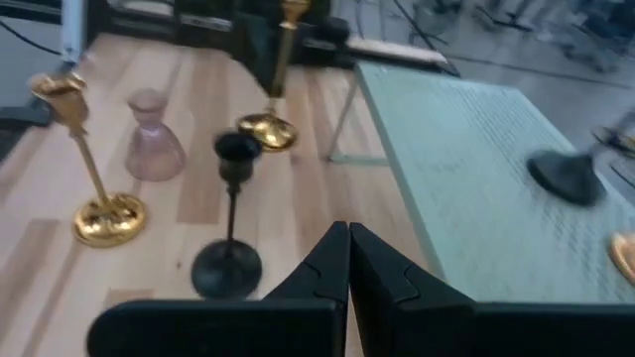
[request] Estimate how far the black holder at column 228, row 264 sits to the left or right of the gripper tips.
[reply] 99 mm left or so.
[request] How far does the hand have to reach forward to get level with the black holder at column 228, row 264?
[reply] Approx. 170 mm.
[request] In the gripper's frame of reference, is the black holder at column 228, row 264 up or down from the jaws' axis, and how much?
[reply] It's 131 mm down in the gripper's frame.
